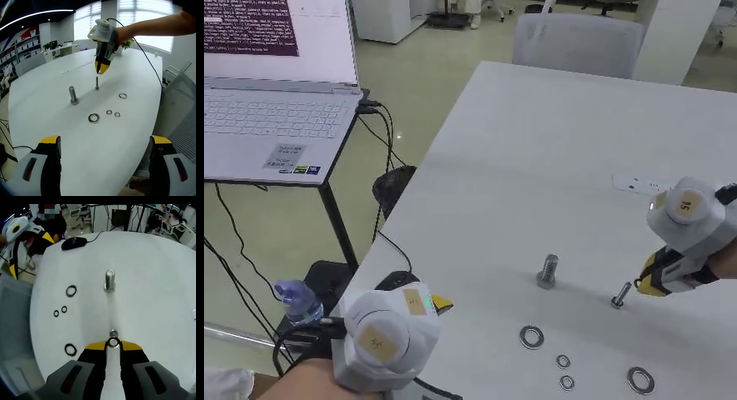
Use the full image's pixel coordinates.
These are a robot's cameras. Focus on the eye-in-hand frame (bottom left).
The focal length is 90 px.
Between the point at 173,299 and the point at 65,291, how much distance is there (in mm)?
324

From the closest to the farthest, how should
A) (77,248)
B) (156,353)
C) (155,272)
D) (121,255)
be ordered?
(156,353), (155,272), (121,255), (77,248)

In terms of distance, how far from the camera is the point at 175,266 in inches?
8.93

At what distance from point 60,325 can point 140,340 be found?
20.4cm

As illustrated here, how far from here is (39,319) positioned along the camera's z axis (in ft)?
0.72

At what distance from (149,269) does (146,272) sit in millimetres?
21

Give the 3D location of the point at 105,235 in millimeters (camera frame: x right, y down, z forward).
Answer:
(22, -295, 302)

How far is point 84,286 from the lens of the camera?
0.760 ft

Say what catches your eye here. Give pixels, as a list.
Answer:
- small washer (113, 343)

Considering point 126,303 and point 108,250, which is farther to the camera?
point 108,250

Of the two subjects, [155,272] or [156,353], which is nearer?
[156,353]

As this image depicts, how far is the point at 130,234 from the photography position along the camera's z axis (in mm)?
296

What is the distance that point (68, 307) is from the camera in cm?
21.9

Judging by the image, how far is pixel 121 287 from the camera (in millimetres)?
220

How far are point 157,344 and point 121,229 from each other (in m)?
2.03

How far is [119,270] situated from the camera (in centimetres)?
23.7

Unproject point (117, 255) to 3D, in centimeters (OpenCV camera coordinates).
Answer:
(6.2, -15.8, 25.6)

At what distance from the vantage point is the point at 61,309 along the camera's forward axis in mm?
219
